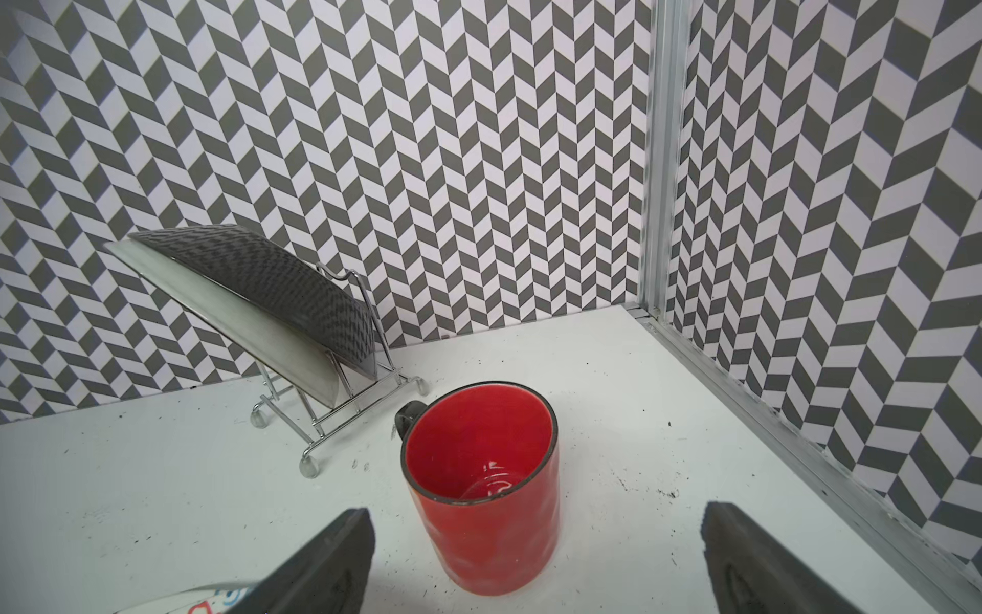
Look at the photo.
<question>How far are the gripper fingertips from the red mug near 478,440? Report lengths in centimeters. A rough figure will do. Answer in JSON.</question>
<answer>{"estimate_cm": 15}</answer>
